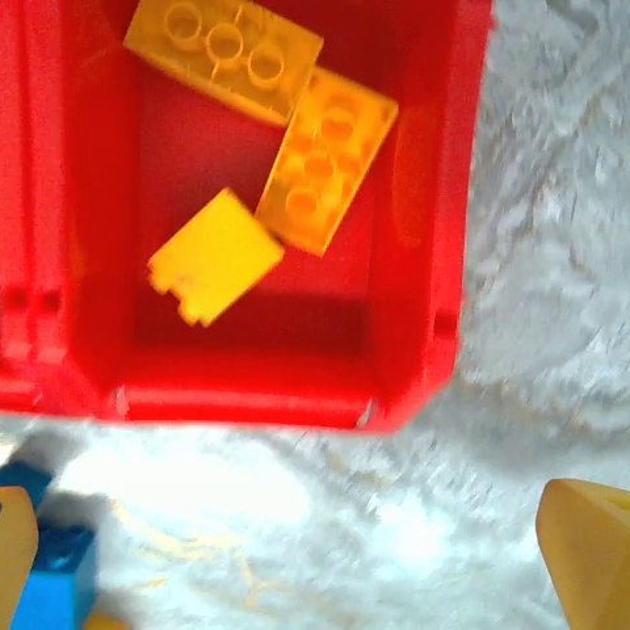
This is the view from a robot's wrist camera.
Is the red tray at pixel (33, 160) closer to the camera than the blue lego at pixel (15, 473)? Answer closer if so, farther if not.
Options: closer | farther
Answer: closer
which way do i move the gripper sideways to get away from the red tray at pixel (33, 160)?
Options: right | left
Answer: right
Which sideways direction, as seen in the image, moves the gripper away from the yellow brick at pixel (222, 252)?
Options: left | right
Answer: right
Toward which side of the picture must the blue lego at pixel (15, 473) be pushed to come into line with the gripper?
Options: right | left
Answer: right
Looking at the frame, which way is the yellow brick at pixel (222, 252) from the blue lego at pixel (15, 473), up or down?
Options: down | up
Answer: up
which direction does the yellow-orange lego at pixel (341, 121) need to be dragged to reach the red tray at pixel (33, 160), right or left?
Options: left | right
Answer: left
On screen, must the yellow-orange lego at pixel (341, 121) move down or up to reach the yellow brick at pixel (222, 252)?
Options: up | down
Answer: down
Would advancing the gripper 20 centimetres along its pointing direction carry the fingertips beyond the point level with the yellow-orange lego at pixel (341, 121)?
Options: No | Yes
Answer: Yes
